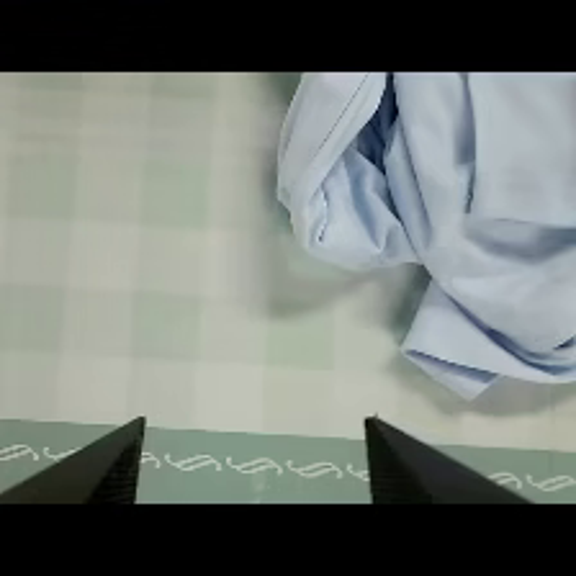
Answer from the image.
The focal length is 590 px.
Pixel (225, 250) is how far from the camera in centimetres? 35.8 cm
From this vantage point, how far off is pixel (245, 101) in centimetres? 36.6 cm
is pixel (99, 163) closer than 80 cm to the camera Yep
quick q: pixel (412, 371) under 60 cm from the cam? Yep
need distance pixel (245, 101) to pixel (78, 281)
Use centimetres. 15.1 cm
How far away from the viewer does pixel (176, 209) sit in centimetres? 35.9 cm
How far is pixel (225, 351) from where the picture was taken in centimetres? 35.3 cm
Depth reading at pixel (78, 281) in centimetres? 35.2 cm
